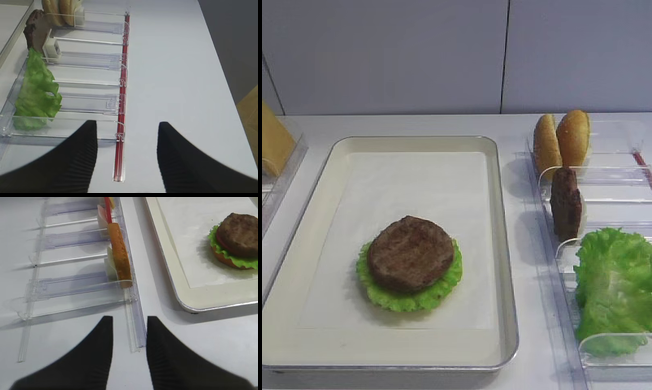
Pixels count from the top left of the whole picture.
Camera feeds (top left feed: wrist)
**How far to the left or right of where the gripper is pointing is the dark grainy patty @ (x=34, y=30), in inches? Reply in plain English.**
In the left-right direction, the dark grainy patty @ (x=34, y=30) is displaced from the claw by 5.8 in to the left.

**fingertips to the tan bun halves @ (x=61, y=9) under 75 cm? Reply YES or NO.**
YES

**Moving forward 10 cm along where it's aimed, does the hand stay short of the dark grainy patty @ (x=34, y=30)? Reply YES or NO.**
YES

